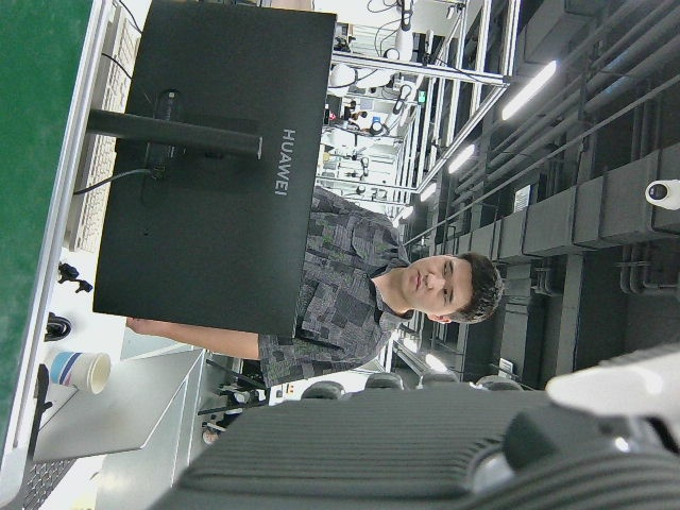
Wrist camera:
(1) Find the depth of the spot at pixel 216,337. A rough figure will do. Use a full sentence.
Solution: Judging by eye, the spot at pixel 216,337 is 1117mm from the camera.
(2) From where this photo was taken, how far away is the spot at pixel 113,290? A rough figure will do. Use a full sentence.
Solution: The distance from the camera to the spot at pixel 113,290 is 793mm.
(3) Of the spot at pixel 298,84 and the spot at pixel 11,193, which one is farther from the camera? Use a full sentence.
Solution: Comparing the spot at pixel 11,193 with the spot at pixel 298,84, the object at greater depth is the spot at pixel 298,84.
